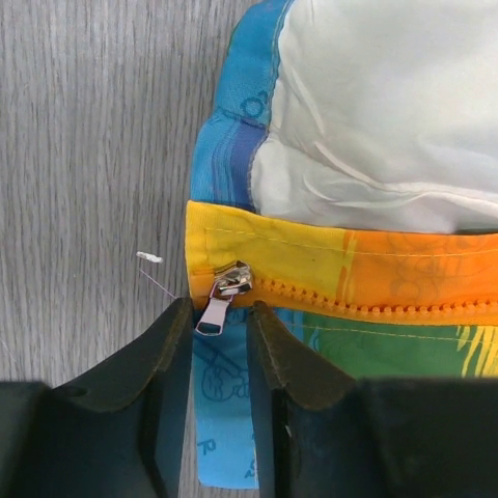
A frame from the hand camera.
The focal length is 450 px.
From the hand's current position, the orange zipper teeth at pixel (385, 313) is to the right.
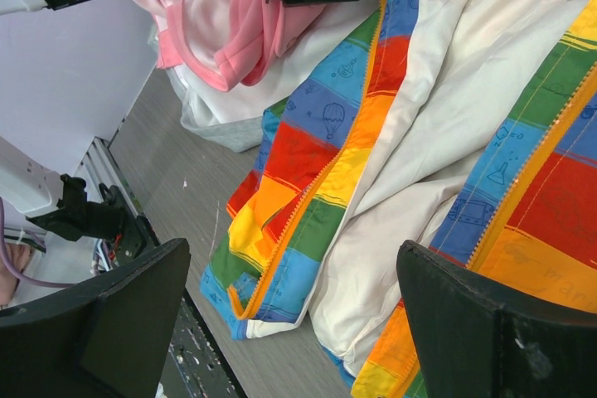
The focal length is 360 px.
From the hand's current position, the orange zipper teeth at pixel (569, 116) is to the right.
